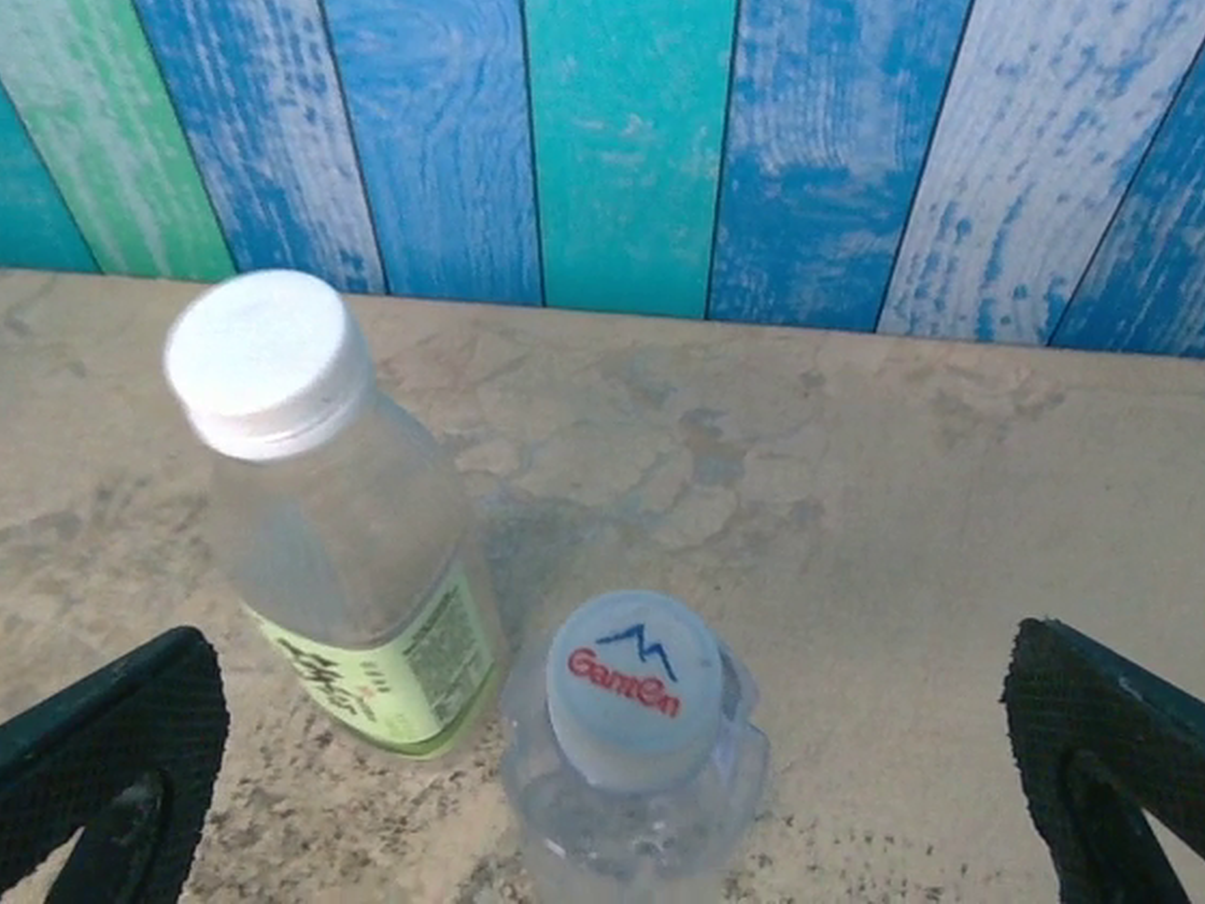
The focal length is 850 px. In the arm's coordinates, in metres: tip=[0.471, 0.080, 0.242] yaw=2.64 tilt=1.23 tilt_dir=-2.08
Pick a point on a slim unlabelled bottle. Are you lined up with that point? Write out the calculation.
Slim unlabelled bottle: pixel (635, 829)
Going straight down, the gripper lands at: (616, 864)
Offset right in the image: about 0.003 m
Offset up in the image: about 0.005 m
Image right, in the arm's axes = (cos(yaw), sin(yaw)) = (cos(2.64), sin(2.64)) = (-0.877, 0.481)
Image up, in the arm's axes = (-sin(yaw), cos(yaw)) = (-0.481, -0.877)
Move = offset right * image right + offset up * image up = 0.003 * (-0.877, 0.481) + 0.005 * (-0.481, -0.877) = (-0.005, -0.003) m
Target = tip + move = (0.471, 0.080) + (-0.005, -0.003) = (0.466, 0.077) m
Length of the move = sqrt((-0.005)^2 + (-0.003)^2) = 0.006 m
Lined up (within 0.02 m)? 0.006 < 0.02, so yes
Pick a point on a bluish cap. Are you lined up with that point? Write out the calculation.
Bluish cap: pixel (638, 691)
Going straight down, the gripper lands at: (616, 864)
Offset right in the image: about 0.003 m
Offset up in the image: about 0.019 m
Image right, in the arm's axes = (cos(yaw), sin(yaw)) = (cos(2.64), sin(2.64)) = (-0.877, 0.481)
Image up, in the arm's axes = (-sin(yaw), cos(yaw)) = (-0.481, -0.877)
Move = offset right * image right + offset up * image up = 0.003 * (-0.877, 0.481) + 0.019 * (-0.481, -0.877) = (-0.012, -0.015) m
Target = tip + move = (0.471, 0.080) + (-0.012, -0.015) = (0.459, 0.065) m
Length of the move = sqrt((-0.012)^2 + (-0.015)^2) = 0.019 m
Lined up (within 0.02 m)? 0.019 < 0.02, so yes
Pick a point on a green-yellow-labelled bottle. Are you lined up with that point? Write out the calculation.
Green-yellow-labelled bottle: pixel (356, 580)
Going straight down, the gripper lands at: (616, 864)
Offset right in the image: about -0.065 m
Offset up in the image: about 0.066 m
Image right, in the arm's axes = (cos(yaw), sin(yaw)) = (cos(2.64), sin(2.64)) = (-0.877, 0.481)
Image up, in the arm's axes = (-sin(yaw), cos(yaw)) = (-0.481, -0.877)
Move = offset right * image right + offset up * image up = -0.065 * (-0.877, 0.481) + 0.066 * (-0.481, -0.877) = (0.025, -0.089) m
Target = tip + move = (0.471, 0.080) + (0.025, -0.089) = (0.496, -0.009) m
Length of the move = sqrt(0.025^2 + (-0.089)^2) = 0.092 m
Lined up (within 0.02 m)? 0.092 >= 0.02, so no
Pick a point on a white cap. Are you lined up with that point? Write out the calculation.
White cap: pixel (270, 362)
Going straight down, the gripper lands at: (616, 864)
Offset right in the image: about -0.072 m
Offset up in the image: about 0.081 m
Image right, in the arm's axes = (cos(yaw), sin(yaw)) = (cos(2.64), sin(2.64)) = (-0.877, 0.481)
Image up, in the arm's axes = (-sin(yaw), cos(yaw)) = (-0.481, -0.877)
Move = offset right * image right + offset up * image up = -0.072 * (-0.877, 0.481) + 0.081 * (-0.481, -0.877) = (0.024, -0.106) m
Target = tip + move = (0.471, 0.080) + (0.024, -0.106) = (0.495, -0.026) m
Length of the move = sqrt(0.024^2 + (-0.106)^2) = 0.109 m
Lined up (within 0.02 m)? 0.109 >= 0.02, so no
